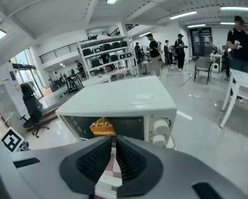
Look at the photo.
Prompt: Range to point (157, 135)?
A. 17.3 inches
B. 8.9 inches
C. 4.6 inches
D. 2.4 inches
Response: B. 8.9 inches

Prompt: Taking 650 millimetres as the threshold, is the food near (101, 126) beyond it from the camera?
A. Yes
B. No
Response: B. No

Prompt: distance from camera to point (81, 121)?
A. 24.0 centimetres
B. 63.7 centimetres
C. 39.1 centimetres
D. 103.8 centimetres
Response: C. 39.1 centimetres

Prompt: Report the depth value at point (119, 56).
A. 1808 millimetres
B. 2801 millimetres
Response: B. 2801 millimetres

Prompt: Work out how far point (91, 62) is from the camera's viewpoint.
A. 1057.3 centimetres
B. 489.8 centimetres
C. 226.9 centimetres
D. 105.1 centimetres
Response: C. 226.9 centimetres

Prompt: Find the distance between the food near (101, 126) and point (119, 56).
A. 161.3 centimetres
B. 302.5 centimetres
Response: B. 302.5 centimetres

